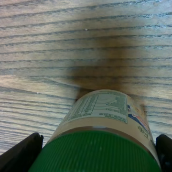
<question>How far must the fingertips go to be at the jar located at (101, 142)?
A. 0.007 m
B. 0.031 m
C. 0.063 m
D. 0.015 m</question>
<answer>B</answer>
